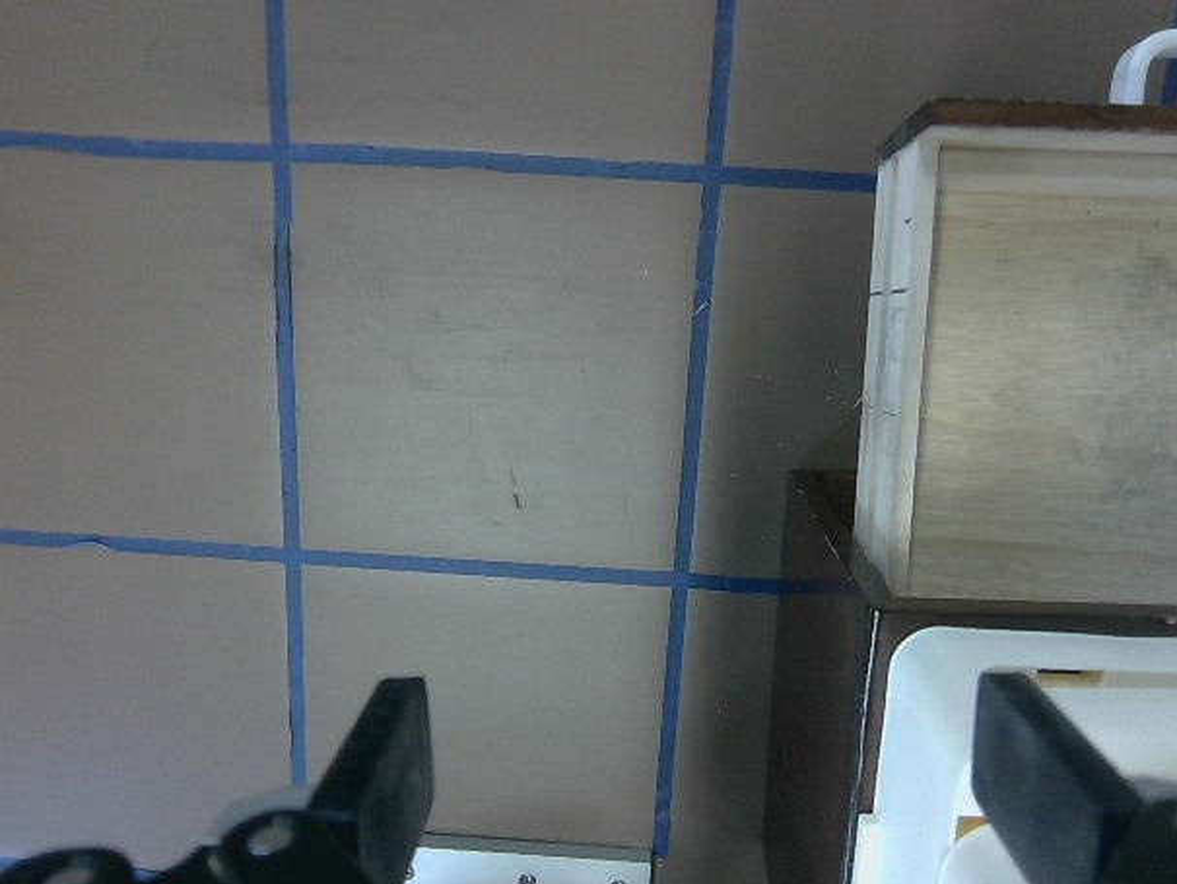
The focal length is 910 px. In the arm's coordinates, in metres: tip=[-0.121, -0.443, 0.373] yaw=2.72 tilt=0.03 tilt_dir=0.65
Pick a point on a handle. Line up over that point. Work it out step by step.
Handle: pixel (1172, 43)
Going straight down, the gripper lands at: (679, 382)
Offset right in the image ≈ 0.184 m
Offset up in the image ≈ 0.146 m
Image right, in the arm's axes = (cos(yaw), sin(yaw)) = (cos(2.72), sin(2.72)) = (-0.912, 0.409)
Image up, in the arm's axes = (-sin(yaw), cos(yaw)) = (-0.409, -0.912)
Move = offset right * image right + offset up * image up = 0.184 * (-0.912, 0.409) + 0.146 * (-0.409, -0.912) = (-0.228, -0.058) m
New position = tip + move = (-0.121, -0.443) + (-0.228, -0.058) = (-0.349, -0.501) m
Distance to move = sqrt((-0.228)^2 + (-0.058)^2) = 0.235 m
Lined up to begin with (within 0.02 m)? 0.235 >= 0.02, so no
